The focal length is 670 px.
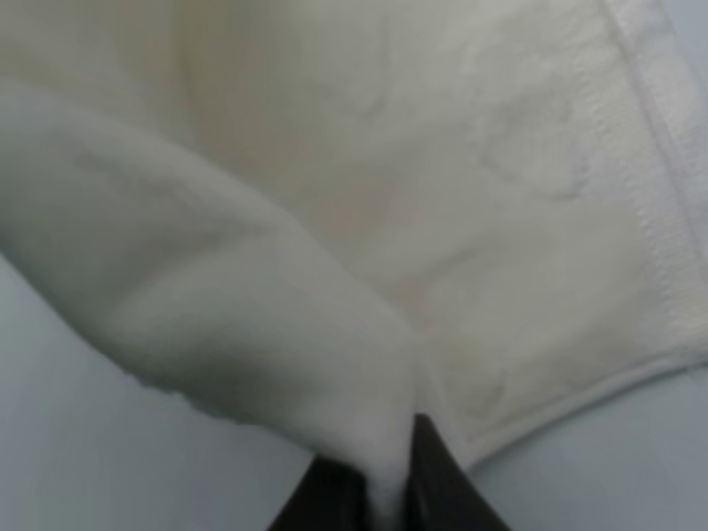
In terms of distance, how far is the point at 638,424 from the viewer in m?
0.181

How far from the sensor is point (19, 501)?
0.200 meters

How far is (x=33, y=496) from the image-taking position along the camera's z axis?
0.654 feet

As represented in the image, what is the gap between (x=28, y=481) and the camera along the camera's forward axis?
0.654ft

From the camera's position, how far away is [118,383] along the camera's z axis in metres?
0.199

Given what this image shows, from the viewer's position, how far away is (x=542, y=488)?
7.26 inches
